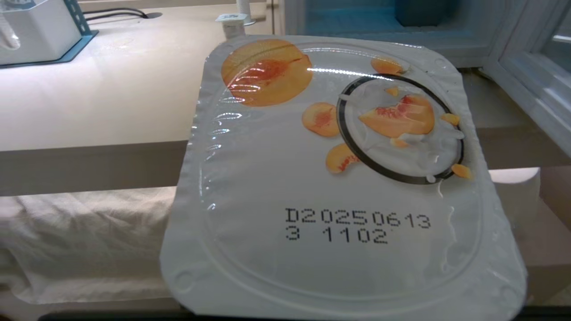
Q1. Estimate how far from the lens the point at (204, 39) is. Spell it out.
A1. Sixty-nine centimetres

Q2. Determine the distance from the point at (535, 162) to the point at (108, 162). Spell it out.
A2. Sixty-eight centimetres

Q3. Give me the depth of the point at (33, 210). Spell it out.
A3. Seventy-three centimetres

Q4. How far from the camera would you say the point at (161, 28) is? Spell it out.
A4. Seventy-six centimetres

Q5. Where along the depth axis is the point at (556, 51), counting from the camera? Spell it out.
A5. Forty centimetres

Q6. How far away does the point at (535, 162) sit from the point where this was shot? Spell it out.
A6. Forty-eight centimetres

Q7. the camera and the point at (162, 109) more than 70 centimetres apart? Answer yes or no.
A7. No

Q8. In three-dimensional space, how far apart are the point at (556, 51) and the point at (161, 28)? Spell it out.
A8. Eighty-one centimetres

